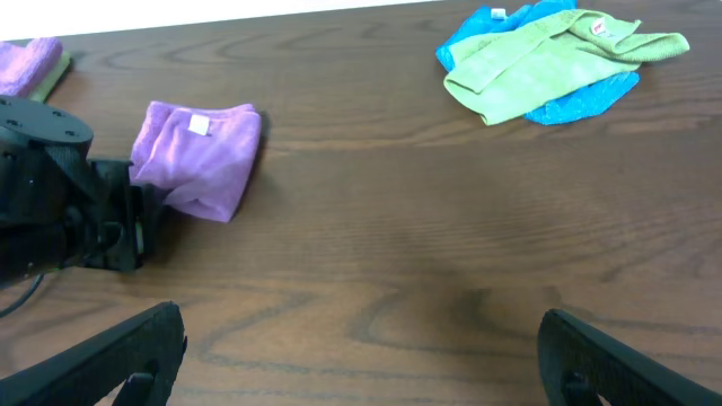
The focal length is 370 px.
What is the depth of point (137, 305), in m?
0.344
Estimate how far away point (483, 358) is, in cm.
29.1
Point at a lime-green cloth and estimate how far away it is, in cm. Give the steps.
Pixel: (527, 65)
Endpoints: (451, 92), (638, 26)
Size in the image = sqrt((638 - 451)**2 + (92 - 26)**2) = 198 px
Actual size ~ 26.5 cm
Depth = focal length * actual size / size in the image = 370 * 26.5 / 198 = 49.5 cm
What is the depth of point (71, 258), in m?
0.274
